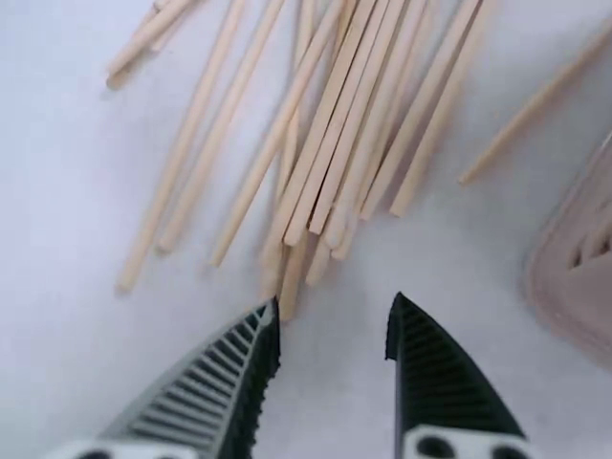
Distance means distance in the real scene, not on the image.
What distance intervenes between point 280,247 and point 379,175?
47mm

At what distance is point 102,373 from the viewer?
181mm

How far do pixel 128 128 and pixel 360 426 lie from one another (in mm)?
160

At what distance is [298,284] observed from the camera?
0.169 m

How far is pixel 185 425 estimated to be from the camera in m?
0.083

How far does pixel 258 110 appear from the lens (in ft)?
0.607

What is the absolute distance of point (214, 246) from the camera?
0.589ft

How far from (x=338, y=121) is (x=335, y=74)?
2.0cm

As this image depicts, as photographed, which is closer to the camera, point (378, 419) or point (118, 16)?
point (378, 419)

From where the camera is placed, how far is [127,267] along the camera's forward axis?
18.5cm

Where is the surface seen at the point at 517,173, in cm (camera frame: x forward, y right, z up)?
(15.3, 7.4, 2.1)

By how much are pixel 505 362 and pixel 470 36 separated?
12.0 cm

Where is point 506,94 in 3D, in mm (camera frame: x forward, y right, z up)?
(160, 74, 51)

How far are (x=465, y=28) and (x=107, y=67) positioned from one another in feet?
0.522

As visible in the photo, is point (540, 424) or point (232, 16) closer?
point (540, 424)

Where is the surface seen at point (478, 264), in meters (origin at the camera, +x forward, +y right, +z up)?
(0.150, 0.059, -0.011)

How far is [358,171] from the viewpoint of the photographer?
6.48 inches

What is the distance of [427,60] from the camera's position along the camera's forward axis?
0.562ft

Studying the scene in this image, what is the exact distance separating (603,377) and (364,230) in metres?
0.089

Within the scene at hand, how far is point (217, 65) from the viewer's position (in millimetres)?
192
